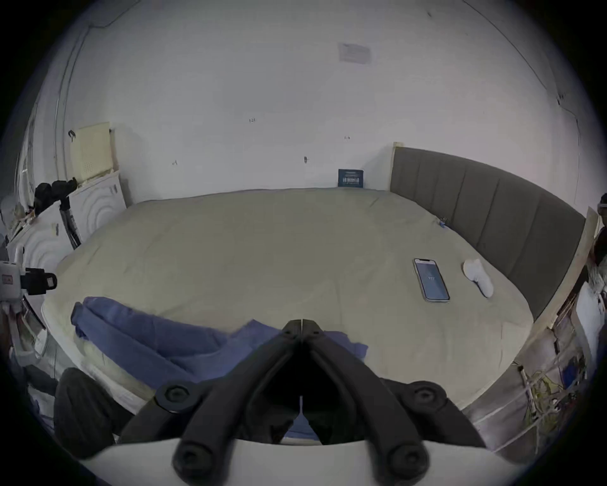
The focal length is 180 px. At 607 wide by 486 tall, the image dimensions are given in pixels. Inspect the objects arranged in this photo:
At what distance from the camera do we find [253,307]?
32.7 cm

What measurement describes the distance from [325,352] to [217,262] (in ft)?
1.44

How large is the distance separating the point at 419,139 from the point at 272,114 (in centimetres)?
103.5

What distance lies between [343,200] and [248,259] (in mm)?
577

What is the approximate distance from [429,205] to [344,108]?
31.05 inches

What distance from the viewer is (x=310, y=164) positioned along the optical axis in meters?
1.10

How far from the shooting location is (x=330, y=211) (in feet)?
2.38

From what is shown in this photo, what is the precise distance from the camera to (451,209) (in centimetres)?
53.2

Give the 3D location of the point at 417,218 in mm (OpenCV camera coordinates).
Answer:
(453, -99, 623)

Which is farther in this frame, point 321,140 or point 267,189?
point 267,189

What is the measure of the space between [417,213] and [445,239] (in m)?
0.20

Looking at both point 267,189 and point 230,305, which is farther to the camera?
point 267,189

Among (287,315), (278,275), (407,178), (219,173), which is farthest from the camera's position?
(219,173)

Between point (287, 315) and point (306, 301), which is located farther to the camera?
point (306, 301)

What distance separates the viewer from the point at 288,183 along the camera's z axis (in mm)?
1161

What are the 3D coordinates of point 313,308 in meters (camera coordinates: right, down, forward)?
(0.019, 0.124, 0.327)

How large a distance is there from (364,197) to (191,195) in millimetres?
1208

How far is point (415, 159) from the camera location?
76.1 centimetres

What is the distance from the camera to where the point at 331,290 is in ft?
1.20

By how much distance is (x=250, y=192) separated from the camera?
106.1cm

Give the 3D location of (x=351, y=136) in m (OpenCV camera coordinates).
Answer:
(0.307, -0.690, 1.009)

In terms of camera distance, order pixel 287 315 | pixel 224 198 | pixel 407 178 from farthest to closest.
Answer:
1. pixel 224 198
2. pixel 407 178
3. pixel 287 315

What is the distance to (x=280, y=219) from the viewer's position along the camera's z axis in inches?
26.53
